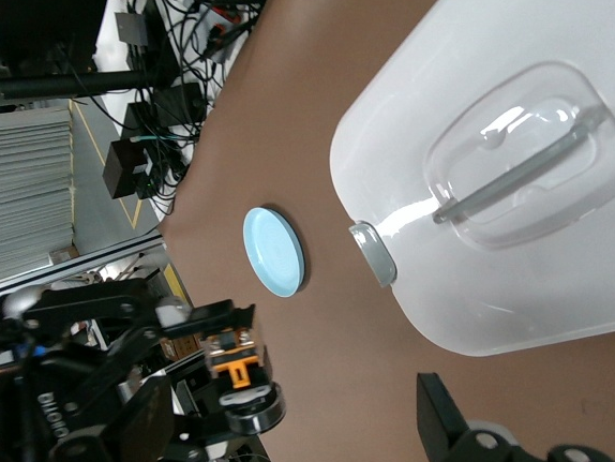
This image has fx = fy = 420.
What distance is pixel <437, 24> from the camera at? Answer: 27.0 centimeters
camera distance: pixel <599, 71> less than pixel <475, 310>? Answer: yes
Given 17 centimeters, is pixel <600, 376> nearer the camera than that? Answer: no
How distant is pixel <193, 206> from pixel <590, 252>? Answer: 96.7 centimeters
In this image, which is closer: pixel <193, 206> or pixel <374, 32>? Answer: pixel <374, 32>
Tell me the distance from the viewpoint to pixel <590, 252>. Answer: 24.2 centimeters
